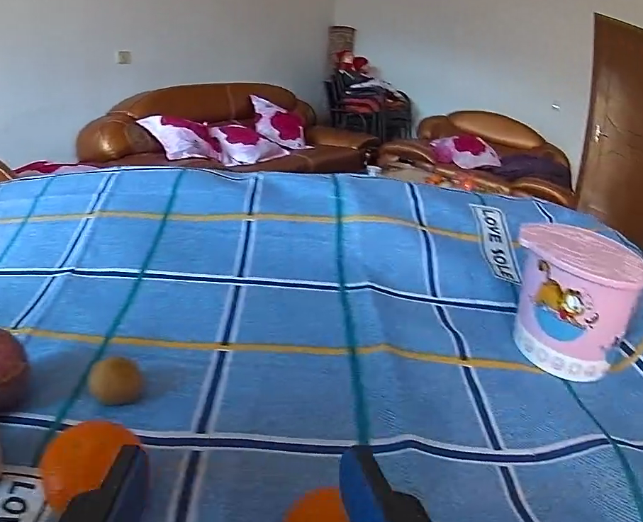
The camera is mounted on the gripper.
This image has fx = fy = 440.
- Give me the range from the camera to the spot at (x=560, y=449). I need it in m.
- It's about 0.202 m away.
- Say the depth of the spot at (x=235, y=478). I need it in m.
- About 0.169 m from the camera.
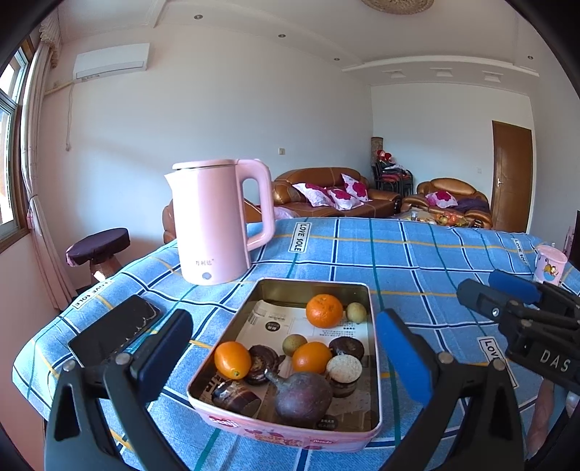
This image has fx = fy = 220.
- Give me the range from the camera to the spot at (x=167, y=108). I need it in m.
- It's about 1.692 m away.
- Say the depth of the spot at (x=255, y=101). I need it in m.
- About 2.290 m from the camera.
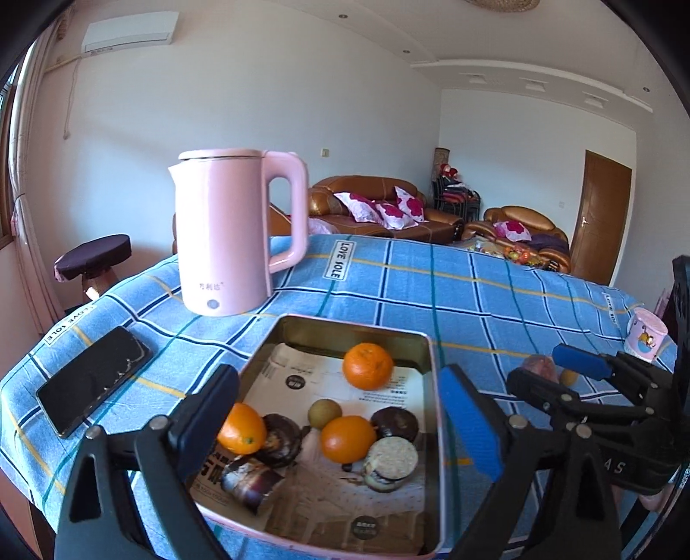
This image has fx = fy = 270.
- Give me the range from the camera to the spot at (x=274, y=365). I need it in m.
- It's about 0.249 m away.
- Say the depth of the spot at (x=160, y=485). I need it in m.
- About 0.041 m from the camera.
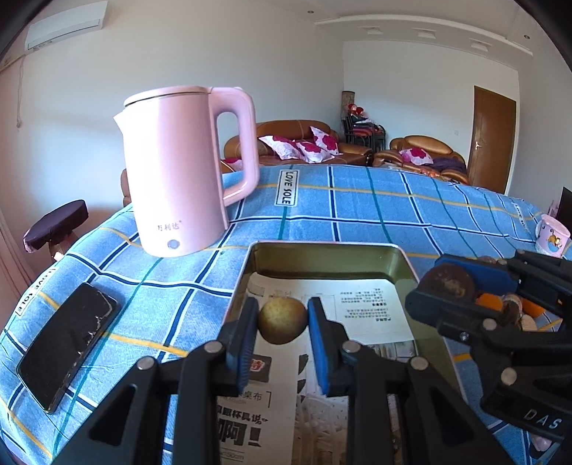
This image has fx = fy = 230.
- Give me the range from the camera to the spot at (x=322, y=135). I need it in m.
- It's about 2.955 m away.
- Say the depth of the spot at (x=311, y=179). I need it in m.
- About 0.408 m from the camera.
